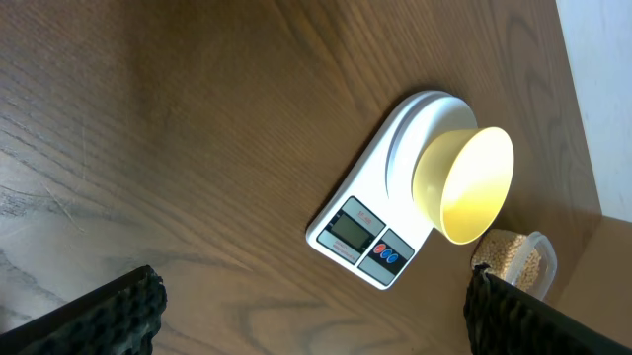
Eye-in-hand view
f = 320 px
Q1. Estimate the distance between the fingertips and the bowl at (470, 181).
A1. 12.5 in.

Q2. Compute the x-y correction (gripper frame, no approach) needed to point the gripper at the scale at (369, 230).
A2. 2.1 in to the right, 4.9 in down.

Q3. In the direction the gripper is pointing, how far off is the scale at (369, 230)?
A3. 8.1 in.

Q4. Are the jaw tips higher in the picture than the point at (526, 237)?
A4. No.

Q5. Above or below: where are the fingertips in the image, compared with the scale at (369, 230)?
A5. Below.

